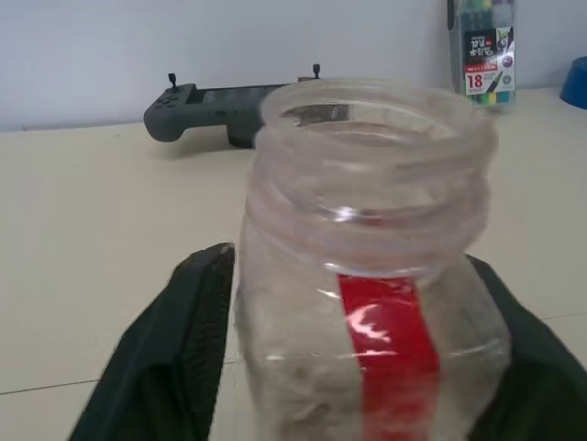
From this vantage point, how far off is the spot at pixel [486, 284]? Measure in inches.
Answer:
around 2.9 in
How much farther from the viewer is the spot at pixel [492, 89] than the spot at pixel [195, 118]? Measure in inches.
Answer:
around 2.7 in
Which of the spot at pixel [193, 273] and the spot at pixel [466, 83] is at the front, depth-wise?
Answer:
the spot at pixel [193, 273]
